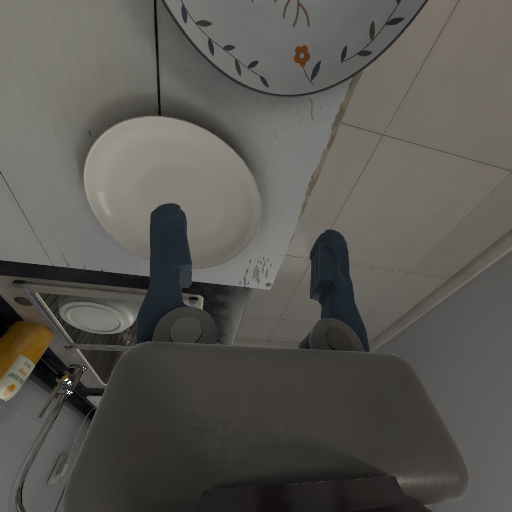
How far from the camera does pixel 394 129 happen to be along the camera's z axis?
0.966m

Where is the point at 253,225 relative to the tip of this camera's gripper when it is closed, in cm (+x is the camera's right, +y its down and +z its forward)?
(-0.2, -2.6, 15.5)

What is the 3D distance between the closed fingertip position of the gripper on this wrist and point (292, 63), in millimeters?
153

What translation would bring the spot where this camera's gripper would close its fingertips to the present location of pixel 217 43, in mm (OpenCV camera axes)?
(-27, -144, 35)

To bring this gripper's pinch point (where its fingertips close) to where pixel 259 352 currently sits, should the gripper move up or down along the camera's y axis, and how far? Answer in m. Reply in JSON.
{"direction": "down", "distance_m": 0.036}

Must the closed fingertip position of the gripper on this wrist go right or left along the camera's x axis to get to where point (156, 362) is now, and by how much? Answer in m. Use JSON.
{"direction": "left", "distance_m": 0.018}

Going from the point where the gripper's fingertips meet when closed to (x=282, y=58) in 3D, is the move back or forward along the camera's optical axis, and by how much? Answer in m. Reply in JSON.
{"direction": "forward", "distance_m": 0.048}

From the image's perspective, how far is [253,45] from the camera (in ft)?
0.544

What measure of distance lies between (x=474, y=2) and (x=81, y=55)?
124.2 cm

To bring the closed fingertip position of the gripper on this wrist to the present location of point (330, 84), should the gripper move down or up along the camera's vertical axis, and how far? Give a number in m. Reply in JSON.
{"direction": "up", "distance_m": 0.124}

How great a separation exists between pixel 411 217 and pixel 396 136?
539mm

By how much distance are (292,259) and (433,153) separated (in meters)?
0.930

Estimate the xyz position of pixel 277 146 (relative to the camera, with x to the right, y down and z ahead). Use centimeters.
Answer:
(2.3, -11.9, 23.1)

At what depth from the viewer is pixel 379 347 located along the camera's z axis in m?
2.328

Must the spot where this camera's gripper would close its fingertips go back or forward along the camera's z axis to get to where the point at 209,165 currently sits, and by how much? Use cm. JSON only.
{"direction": "forward", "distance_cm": 11.0}

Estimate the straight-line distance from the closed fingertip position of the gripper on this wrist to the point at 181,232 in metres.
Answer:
0.042

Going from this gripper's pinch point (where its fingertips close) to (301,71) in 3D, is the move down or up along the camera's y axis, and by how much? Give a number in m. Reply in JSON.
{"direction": "up", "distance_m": 0.136}

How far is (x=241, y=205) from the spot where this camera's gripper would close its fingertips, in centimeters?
15.2

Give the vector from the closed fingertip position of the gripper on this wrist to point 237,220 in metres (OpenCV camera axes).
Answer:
(-0.023, -0.033, 0.158)

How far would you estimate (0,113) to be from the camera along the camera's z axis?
20.0 cm
